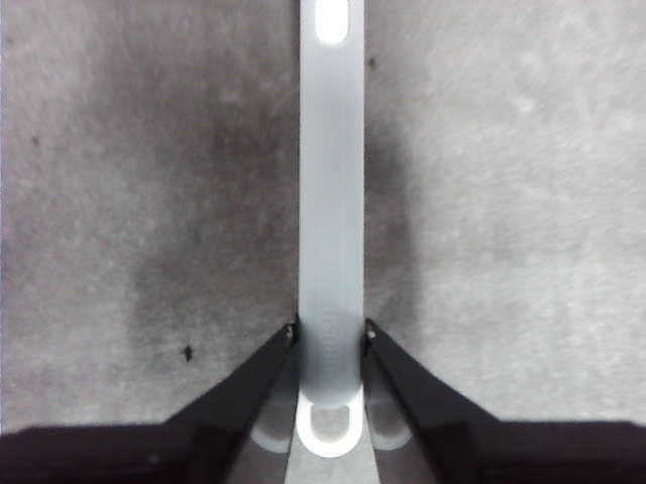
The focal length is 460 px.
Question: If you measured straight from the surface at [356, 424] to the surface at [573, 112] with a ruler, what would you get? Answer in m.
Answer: ~0.157 m

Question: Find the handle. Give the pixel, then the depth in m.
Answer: [330, 202], 0.116 m

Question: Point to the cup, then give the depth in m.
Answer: I don't see the cup anywhere in the frame.

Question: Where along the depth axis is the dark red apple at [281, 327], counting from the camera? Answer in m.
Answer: I don't see a dark red apple.

